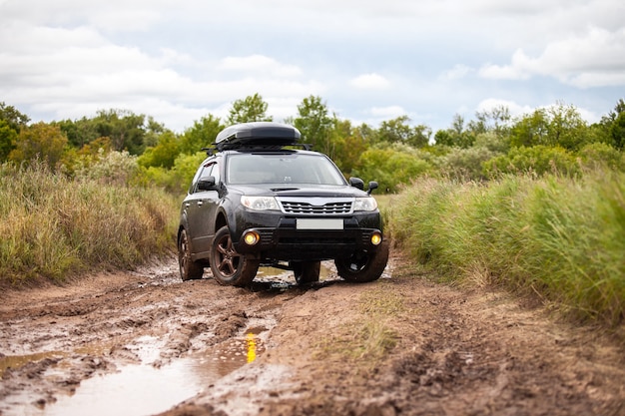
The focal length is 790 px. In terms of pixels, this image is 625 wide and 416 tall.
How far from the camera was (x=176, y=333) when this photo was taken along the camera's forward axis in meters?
7.44

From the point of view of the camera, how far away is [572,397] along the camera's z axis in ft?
15.5

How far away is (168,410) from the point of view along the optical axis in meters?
4.88

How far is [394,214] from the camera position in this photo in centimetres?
1806

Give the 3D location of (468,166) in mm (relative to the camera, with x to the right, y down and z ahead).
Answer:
(12484, -3350, 63188)

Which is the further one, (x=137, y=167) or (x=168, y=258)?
(x=137, y=167)

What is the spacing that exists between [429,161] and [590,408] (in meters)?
67.9

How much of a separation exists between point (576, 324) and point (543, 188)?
207cm

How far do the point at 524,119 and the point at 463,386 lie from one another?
62000mm

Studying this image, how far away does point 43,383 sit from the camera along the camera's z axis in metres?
5.62

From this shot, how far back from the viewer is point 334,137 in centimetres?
6109

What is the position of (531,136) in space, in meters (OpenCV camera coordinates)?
(17.67, -5.80, 63.78)

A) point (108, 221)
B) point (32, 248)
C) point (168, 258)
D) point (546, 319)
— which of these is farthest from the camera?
point (168, 258)

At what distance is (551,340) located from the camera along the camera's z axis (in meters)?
6.05

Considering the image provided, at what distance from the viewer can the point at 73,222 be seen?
543 inches

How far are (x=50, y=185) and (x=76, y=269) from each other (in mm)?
3054

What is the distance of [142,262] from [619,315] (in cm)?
1128

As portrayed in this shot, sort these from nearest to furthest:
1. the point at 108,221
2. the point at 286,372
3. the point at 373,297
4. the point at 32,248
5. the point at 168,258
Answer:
1. the point at 286,372
2. the point at 373,297
3. the point at 32,248
4. the point at 108,221
5. the point at 168,258

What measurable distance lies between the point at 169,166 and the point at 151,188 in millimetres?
47363

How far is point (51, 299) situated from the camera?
1017cm

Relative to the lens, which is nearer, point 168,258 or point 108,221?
point 108,221

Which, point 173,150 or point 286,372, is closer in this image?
point 286,372

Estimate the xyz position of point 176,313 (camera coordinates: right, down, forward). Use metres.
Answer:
(-1.49, 1.15, 8.62)
